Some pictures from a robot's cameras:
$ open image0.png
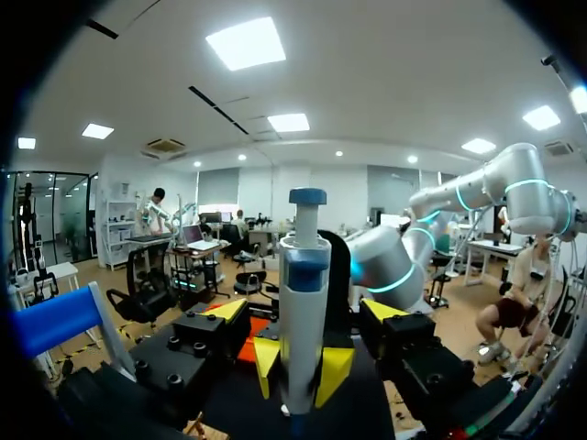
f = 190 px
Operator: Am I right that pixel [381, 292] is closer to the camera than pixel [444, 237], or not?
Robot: Yes.
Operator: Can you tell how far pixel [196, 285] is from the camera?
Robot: Approx. 231 cm.
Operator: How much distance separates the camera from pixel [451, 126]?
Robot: Approx. 212 cm.
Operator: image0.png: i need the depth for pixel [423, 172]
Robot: Approx. 484 cm.
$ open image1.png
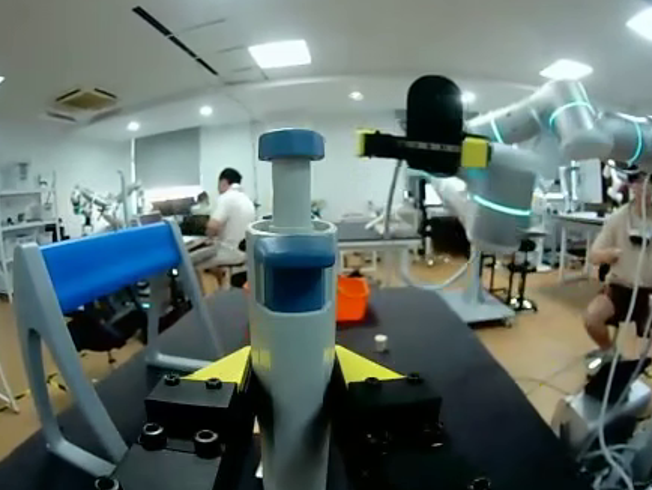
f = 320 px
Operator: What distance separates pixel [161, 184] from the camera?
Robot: Approx. 555 cm.
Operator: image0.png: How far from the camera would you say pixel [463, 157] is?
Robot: Approx. 311 cm.
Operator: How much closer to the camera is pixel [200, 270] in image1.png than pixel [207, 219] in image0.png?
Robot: 261 cm.
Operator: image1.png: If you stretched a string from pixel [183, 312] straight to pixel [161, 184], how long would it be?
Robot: Approx. 385 cm.
